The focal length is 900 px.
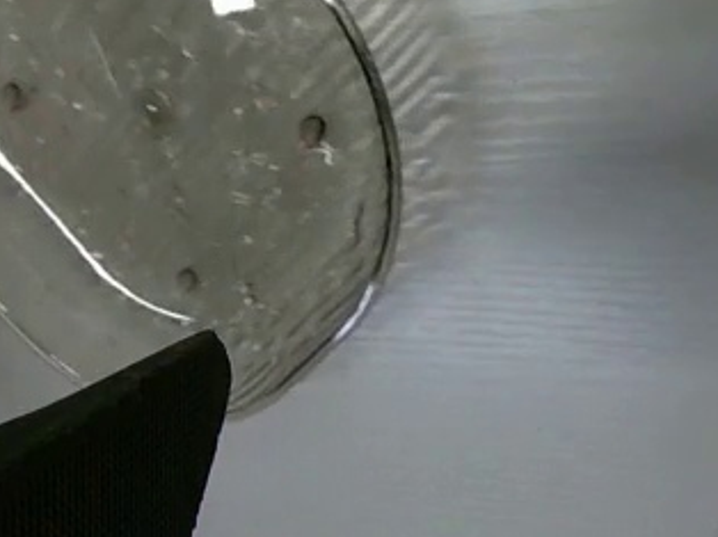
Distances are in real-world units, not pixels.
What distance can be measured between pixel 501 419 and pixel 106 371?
0.126 meters

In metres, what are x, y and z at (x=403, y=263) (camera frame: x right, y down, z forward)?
(0.011, -0.001, 0.210)

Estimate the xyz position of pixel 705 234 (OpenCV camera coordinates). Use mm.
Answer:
(68, -7, 169)

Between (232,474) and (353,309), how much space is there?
79 millimetres

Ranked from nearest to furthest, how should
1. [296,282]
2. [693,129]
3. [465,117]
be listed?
[693,129] → [465,117] → [296,282]

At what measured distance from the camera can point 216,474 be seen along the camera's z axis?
27.8 centimetres

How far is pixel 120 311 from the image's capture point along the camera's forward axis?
0.266 metres

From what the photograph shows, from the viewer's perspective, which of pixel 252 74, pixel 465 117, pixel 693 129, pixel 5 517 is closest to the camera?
pixel 5 517

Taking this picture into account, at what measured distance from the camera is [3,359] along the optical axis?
304mm

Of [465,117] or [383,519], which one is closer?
[465,117]

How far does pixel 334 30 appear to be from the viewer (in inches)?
7.53

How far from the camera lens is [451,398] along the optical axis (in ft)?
0.723

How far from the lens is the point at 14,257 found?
277mm

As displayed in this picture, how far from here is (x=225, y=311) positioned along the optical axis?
24.5 centimetres

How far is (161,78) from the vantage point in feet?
0.725

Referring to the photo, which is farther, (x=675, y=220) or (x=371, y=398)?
(x=371, y=398)

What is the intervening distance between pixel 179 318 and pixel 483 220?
0.099m

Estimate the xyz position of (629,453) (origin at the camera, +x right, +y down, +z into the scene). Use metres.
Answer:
(0.062, 0.043, 0.201)

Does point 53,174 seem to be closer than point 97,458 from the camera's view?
No

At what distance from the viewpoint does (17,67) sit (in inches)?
9.56

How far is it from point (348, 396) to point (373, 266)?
0.041 metres

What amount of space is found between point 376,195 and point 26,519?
0.122m

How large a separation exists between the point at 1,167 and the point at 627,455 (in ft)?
0.601
